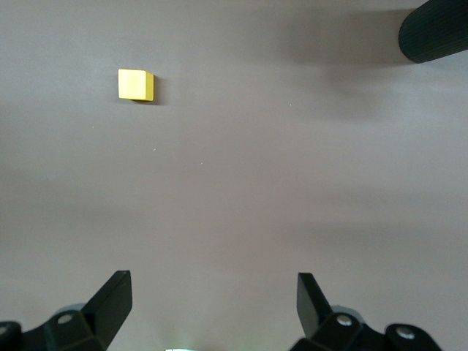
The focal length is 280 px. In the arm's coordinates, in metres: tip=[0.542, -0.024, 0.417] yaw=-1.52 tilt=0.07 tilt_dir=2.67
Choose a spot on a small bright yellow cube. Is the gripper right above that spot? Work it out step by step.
Small bright yellow cube: at (135, 82)
Where the gripper would land: (235, 170)
Offset right in the picture ~ -0.175 m
Offset up in the picture ~ 0.167 m
Picture right, in the arm's axes = (cos(yaw), sin(yaw)) = (cos(-1.52), sin(-1.52)) = (0.051, -0.999)
Picture up, in the arm's axes = (-sin(yaw), cos(yaw)) = (0.999, 0.051)
Move = offset right * picture right + offset up * picture up = -0.175 * (0.051, -0.999) + 0.167 * (0.999, 0.051) = (0.158, 0.183) m
New position = tip + move = (0.542, -0.024) + (0.158, 0.183) = (0.700, 0.159) m
Length of the move = sqrt(0.158**2 + 0.183**2) = 0.242 m
Lined up (within 0.02 m)? 0.242 >= 0.02, so no
